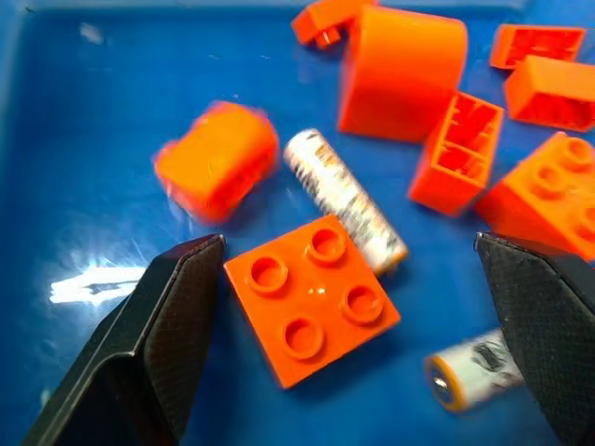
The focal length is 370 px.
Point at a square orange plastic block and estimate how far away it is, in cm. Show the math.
Pixel: (310, 297)
Edge pixels: (282, 236), (342, 355)
Apparent size = √((342 - 282)² + (355 - 236)²) = 133 px
Physical size ≈ 3.2 cm
Depth = focal length · physical size / apparent size = 370 · 3.2 / 133 = 8.9 cm
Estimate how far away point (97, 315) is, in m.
0.09
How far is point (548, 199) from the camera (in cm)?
10.1
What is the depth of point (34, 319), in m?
0.09
